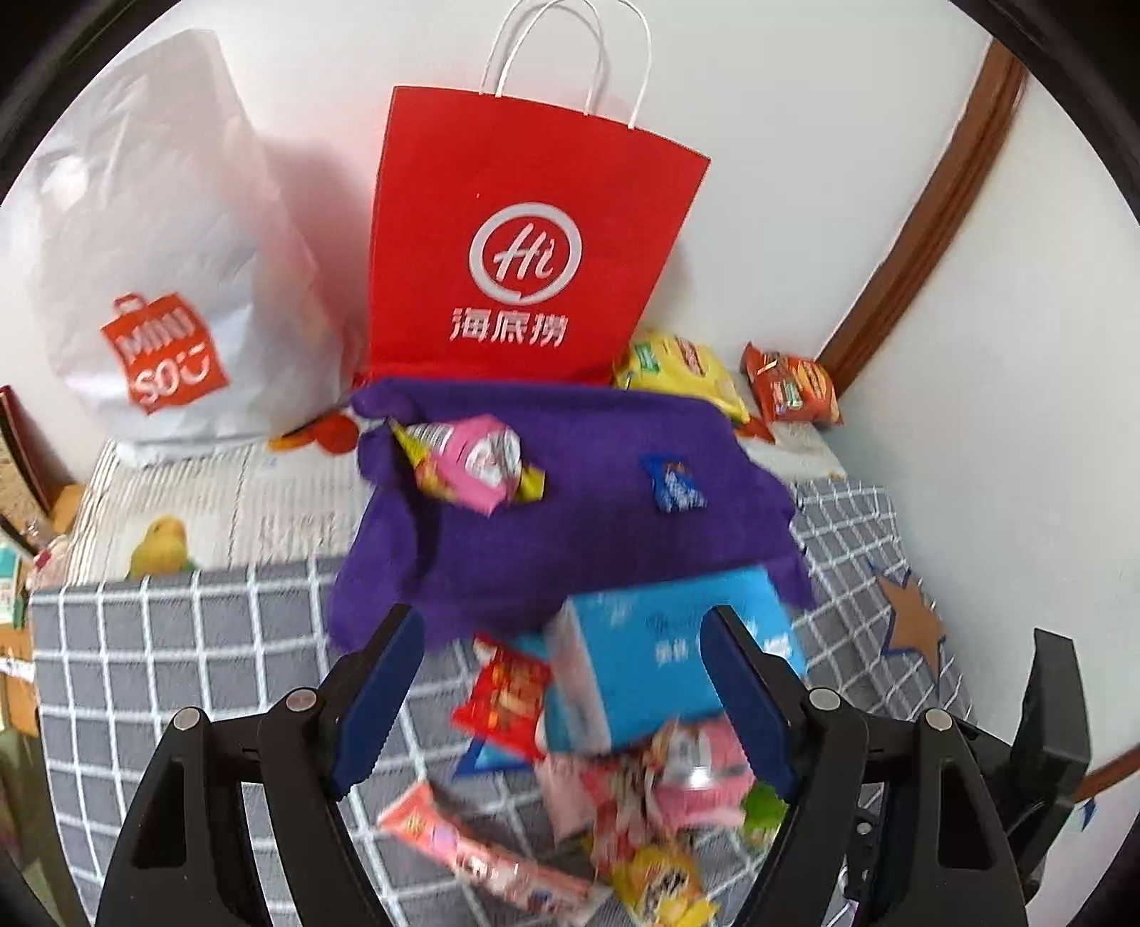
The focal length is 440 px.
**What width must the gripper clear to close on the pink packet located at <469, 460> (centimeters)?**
5.5 centimeters

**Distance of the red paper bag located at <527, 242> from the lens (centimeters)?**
28.0 centimeters

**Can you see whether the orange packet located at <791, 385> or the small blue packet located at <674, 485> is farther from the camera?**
the orange packet

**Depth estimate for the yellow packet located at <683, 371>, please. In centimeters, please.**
46.7 centimeters

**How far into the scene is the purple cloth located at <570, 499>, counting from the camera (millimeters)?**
352 millimeters

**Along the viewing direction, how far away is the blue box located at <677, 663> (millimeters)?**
224 millimeters

